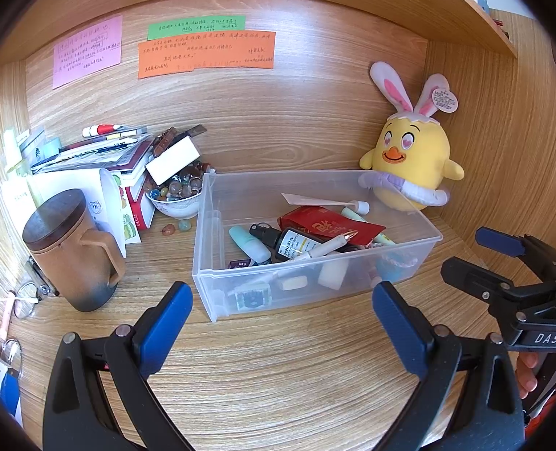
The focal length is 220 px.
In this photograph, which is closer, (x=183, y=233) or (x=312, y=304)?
(x=312, y=304)

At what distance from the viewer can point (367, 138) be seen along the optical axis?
0.40 m

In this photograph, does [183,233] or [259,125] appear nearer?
[183,233]

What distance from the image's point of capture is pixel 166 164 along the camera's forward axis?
26.2cm

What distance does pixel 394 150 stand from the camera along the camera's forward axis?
316 mm

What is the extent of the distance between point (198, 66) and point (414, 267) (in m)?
0.40

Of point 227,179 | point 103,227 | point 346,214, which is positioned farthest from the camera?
point 346,214

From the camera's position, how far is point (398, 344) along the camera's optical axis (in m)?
0.07

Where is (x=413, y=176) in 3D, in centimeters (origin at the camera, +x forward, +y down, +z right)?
(29.3, -7.6, 20.9)

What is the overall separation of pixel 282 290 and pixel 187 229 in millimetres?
179

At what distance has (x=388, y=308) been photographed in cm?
8.9

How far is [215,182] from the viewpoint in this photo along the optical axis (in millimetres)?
278

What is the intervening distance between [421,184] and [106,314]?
46.1 centimetres

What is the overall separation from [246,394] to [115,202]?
0.826 ft

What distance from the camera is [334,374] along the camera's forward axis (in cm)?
16.3

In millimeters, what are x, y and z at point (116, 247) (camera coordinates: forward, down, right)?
(168, 21, -151)

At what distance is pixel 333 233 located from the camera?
0.794ft
